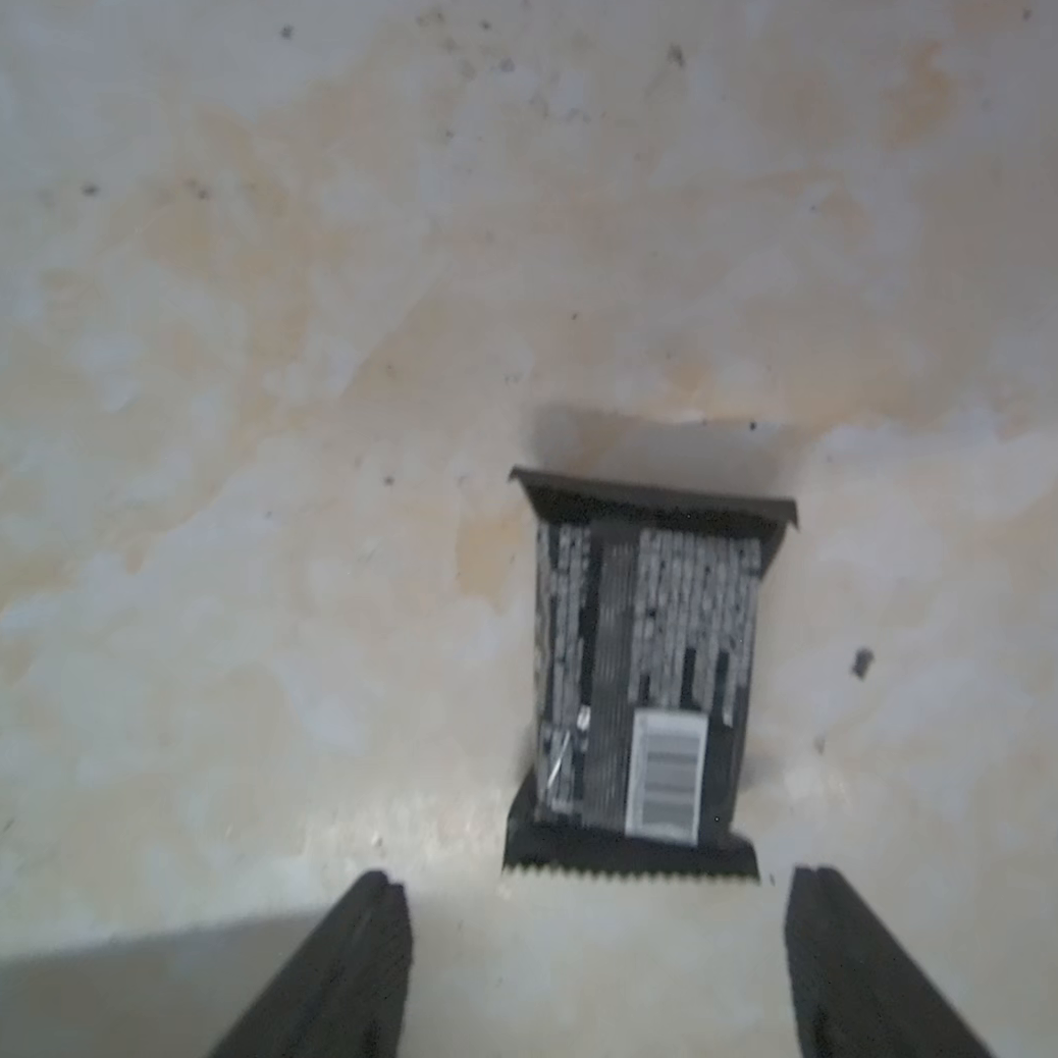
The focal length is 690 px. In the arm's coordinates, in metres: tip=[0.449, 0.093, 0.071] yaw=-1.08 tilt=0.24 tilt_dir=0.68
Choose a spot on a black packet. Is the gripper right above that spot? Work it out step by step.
Black packet: at (652, 563)
Where the gripper would land: (616, 710)
Offset right in the picture ≈ 0.007 m
Offset up in the picture ≈ 0.028 m
Picture right, in the arm's axes = (cos(yaw), sin(yaw)) = (cos(-1.08), sin(-1.08)) = (0.471, -0.882)
Picture up, in the arm's axes = (-sin(yaw), cos(yaw)) = (0.882, 0.471)
Move = offset right × picture right + offset up × picture up = 0.007 × (0.471, -0.882) + 0.028 × (0.882, 0.471) = (0.028, 0.007) m
Goal = tip + move = (0.449, 0.093) + (0.028, 0.007) = (0.477, 0.100) m
Distance to move = √(0.028² + 0.007²) = 0.029 m
Lined up (within 0.02 m)? 0.029 ≥ 0.02, so no
